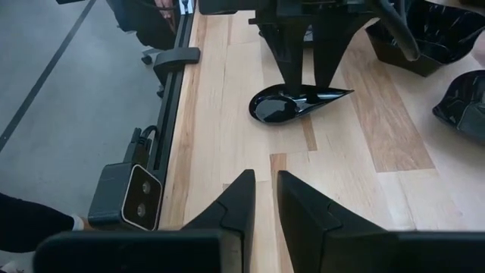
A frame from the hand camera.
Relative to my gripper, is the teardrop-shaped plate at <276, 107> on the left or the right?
The teardrop-shaped plate at <276, 107>? right.
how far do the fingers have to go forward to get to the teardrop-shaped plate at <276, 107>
Roughly 150 millimetres.
